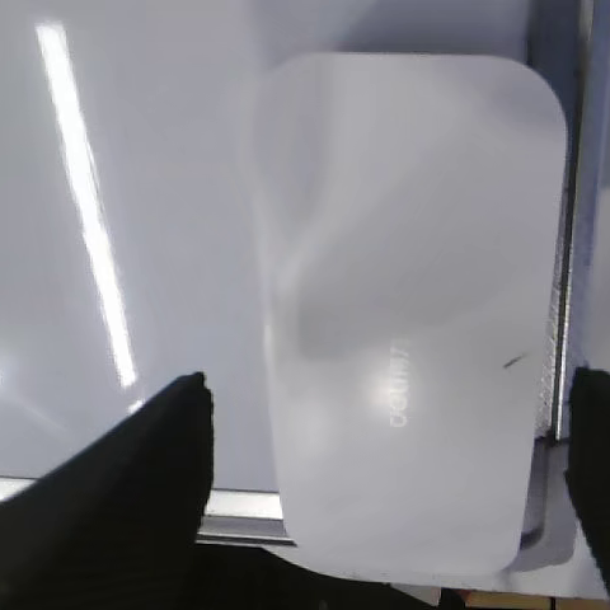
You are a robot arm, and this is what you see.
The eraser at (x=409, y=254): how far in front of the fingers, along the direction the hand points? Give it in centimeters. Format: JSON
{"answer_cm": 1.6}
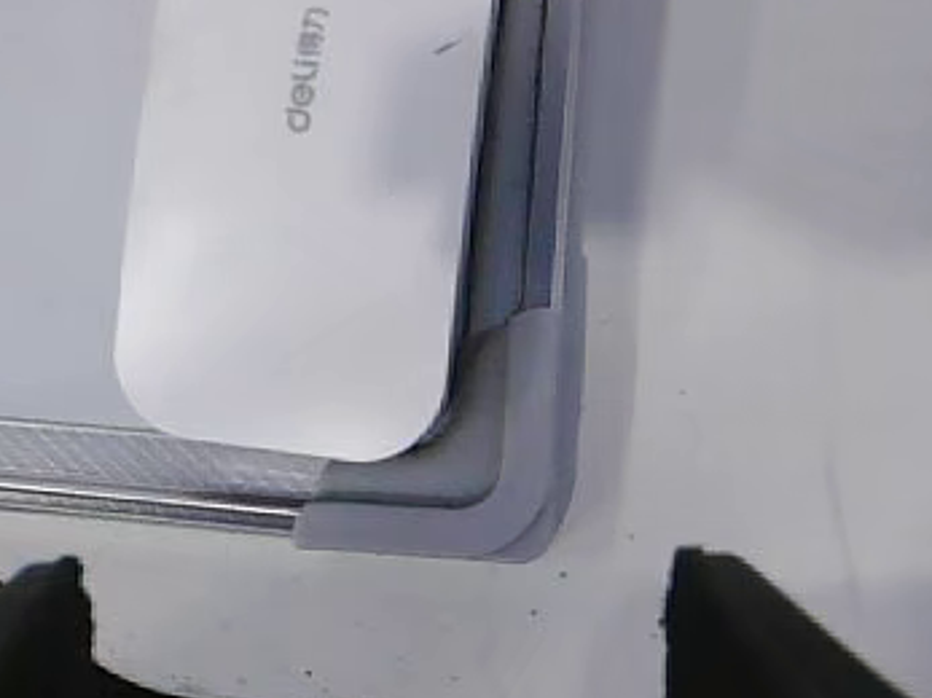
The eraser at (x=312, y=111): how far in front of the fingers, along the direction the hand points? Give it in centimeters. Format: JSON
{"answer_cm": 13.0}
